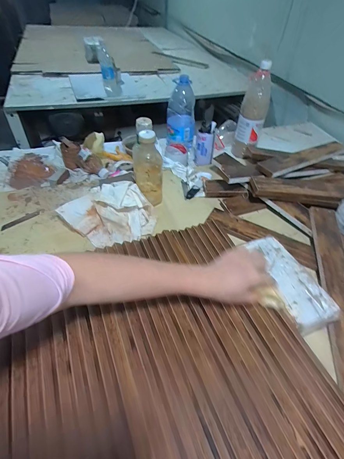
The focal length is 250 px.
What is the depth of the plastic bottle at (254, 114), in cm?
85.7
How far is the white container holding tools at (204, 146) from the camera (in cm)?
86.5
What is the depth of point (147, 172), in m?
0.63
